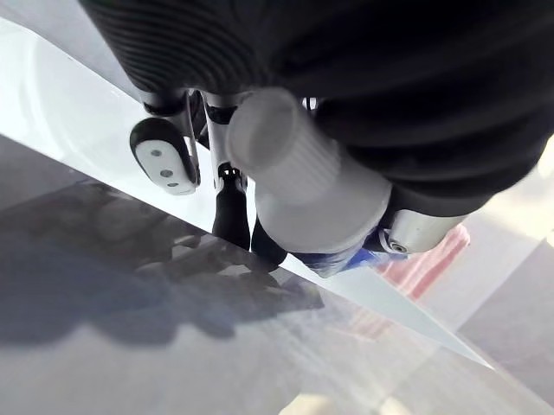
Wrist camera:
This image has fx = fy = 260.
### How far does the camera sit from the white ribbed cap? Round it.
approximately 6 cm

### How wide is the white ribbed cap, for grasping purposes? Round it.
approximately 2 cm

### Tell me how long the white ribbed cap is, end to end. Round it.
approximately 3 cm

